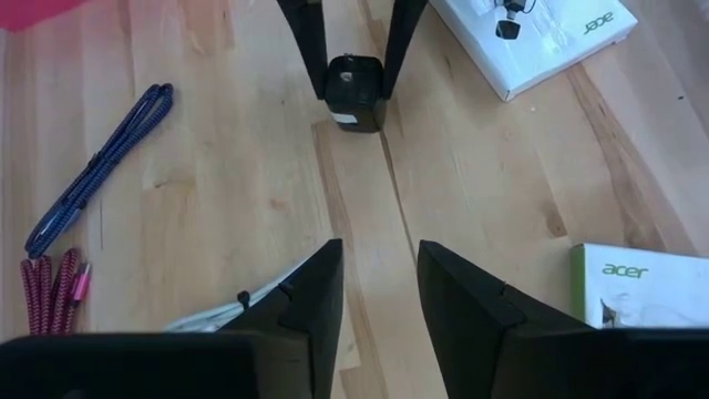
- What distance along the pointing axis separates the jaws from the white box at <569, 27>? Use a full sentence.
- In the gripper's forward direction, the gap from the tips to the white box at <569, 27> measures 139 mm.
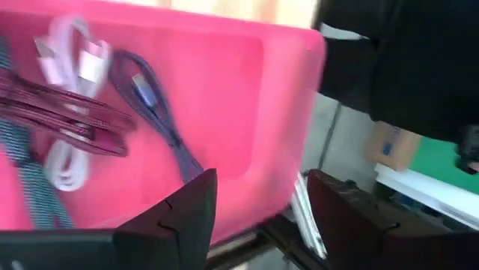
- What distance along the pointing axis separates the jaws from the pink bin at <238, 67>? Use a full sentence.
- In the gripper's forward direction, the gap from the tips to the pink bin at <238, 67> measures 159 mm.
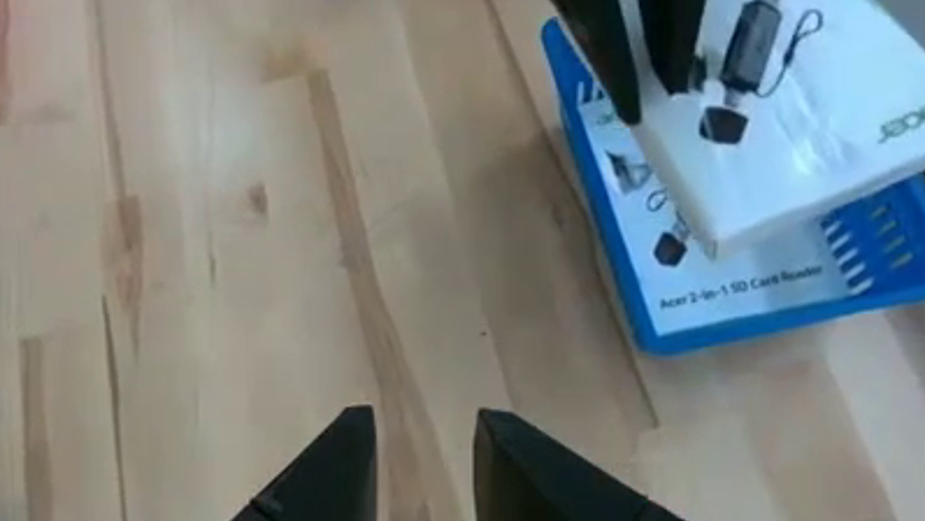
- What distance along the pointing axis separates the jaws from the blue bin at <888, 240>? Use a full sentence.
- In the gripper's forward direction, the gap from the tips to the blue bin at <888, 240> measures 184 mm.
